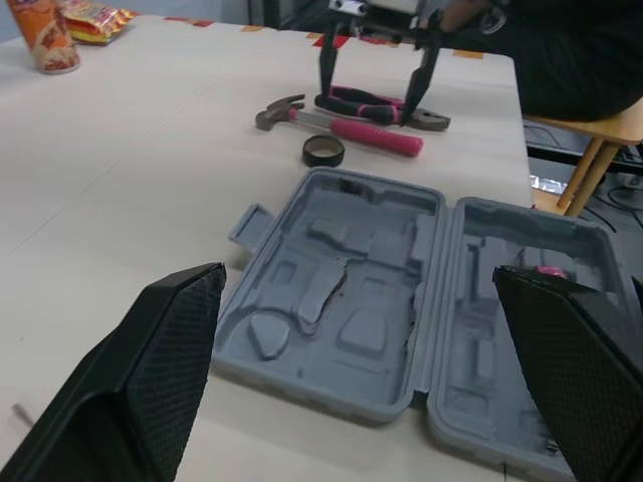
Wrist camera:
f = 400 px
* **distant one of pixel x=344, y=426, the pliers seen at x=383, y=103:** The pliers seen at x=383, y=103.
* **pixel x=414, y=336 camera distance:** 9.3 in.
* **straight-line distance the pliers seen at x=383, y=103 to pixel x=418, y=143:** 3.4 in.
